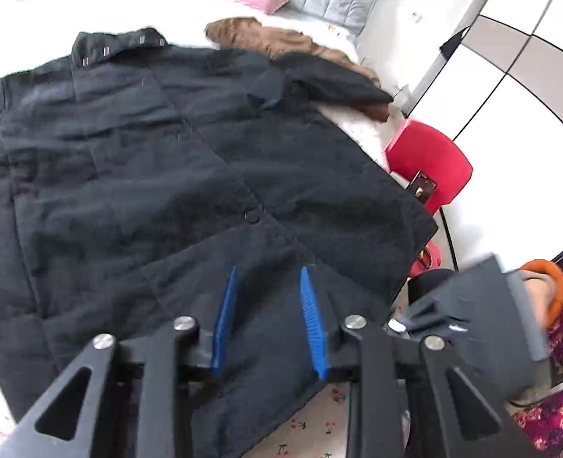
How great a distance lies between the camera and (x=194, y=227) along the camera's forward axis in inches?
10.56

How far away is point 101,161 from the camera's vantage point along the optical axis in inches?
10.49

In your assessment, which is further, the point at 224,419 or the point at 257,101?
the point at 257,101

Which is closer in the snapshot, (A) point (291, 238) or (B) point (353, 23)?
(A) point (291, 238)

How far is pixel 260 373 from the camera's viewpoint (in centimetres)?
20.2

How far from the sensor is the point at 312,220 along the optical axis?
342 mm

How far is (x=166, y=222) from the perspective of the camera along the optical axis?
25.7 centimetres

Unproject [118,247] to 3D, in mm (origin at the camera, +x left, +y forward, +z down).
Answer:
(153, 221, 20)

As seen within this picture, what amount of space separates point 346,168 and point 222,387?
37.3cm

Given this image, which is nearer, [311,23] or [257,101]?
[257,101]

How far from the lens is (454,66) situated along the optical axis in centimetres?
128.6

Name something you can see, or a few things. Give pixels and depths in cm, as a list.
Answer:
- brown garment (278, 41): 66.5 cm
- black coat (174, 174): 30.2 cm
- red chair (431, 157): 64.1 cm

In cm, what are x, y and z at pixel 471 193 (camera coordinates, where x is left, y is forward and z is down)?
(-91.6, 104.9, -14.7)

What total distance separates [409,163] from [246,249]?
1.887ft

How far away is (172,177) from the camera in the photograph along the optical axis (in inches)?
11.76

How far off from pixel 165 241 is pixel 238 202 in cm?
10.1

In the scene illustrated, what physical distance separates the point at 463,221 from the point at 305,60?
1.02 meters

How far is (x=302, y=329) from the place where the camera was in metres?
0.24
